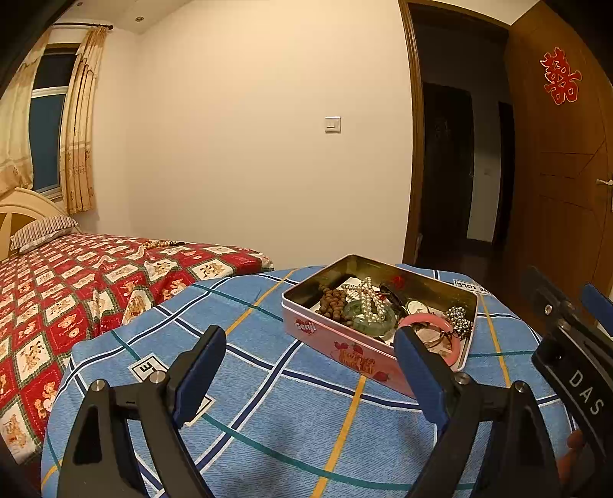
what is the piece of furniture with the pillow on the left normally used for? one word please sleeping
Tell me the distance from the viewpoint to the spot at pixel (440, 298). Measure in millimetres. Close to 280 millimetres.
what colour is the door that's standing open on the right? dark brown
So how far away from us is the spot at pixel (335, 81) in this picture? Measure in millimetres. That's 1023 millimetres.
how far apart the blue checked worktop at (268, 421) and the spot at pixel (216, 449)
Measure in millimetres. Estimated: 50 millimetres.
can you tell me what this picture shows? a bedroom with a red patterned bed, an open door, and a pink-sided box of beads and trinkets on a blue striped cloth, with black gripper jaws in the foreground.
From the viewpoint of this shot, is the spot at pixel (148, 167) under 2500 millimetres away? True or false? true
